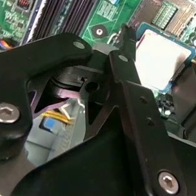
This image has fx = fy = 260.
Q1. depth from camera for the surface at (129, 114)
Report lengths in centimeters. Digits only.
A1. 8.1

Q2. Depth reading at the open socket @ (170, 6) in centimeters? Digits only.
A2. 18.1

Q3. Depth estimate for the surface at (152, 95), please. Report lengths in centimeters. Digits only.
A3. 9.3

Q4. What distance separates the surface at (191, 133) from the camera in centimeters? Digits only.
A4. 12.0

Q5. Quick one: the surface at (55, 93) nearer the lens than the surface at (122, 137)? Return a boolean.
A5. False

